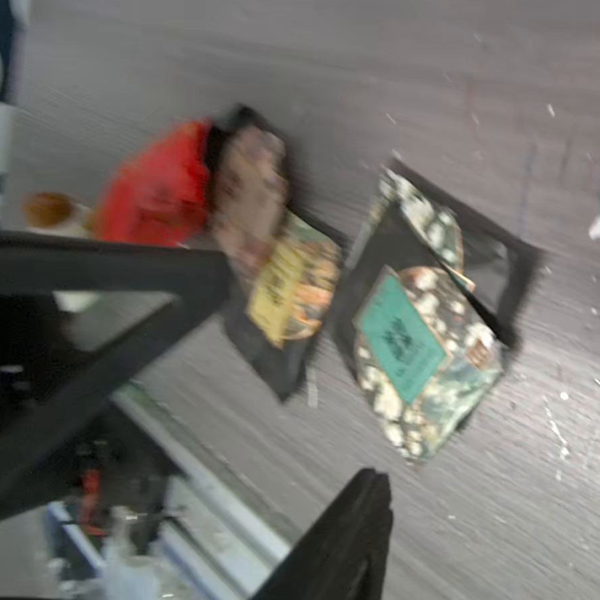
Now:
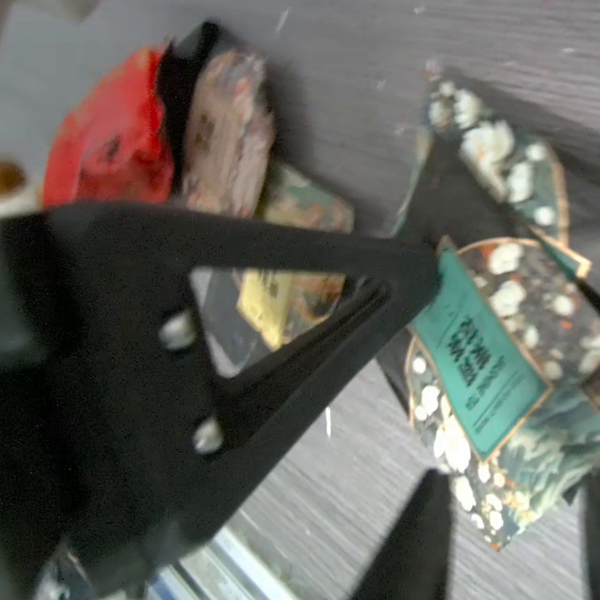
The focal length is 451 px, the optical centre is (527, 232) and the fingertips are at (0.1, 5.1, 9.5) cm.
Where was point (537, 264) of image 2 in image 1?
[445, 284]
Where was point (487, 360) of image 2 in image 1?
[411, 343]
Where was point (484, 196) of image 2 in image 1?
[415, 241]
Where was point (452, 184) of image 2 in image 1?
[394, 234]
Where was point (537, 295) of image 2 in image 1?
[444, 302]
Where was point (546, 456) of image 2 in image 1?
[447, 400]
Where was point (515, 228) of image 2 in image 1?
[433, 262]
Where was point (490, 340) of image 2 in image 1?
[412, 331]
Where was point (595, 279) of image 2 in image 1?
[477, 293]
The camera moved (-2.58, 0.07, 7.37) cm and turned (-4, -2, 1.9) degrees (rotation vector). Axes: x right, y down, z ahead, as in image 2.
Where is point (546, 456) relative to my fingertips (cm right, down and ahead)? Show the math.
Same point in image 1: (447, 400)
Lens distortion: small
Without the rotation = (447, 400) rotated by (4, 2, -1.9) degrees = (470, 366)
Shift in y = 366 − 456 = -90 px
Pixels from centre = 366 − 232 = 134 px
Depth = (focal length × move down − pixels from centre × move ahead) ÷ shift = (451 × 0.07 − 134 × 7.37) ÷ (-90) = (31.57 − 987.58) ÷ (-90) = -956.01 ÷ (-90) = 10.6 cm
Right of the camera ≈ 0.5 cm
Down from the camera ≈ 4.9 cm
Offset = (right, down, depth) − fingertips = (0.5, 4.9, 10.6) − (0.1, 5.1, 9.5) = (0.4, -0.2, 1.1) cm
Would closing now pinch that exact spot? maybe
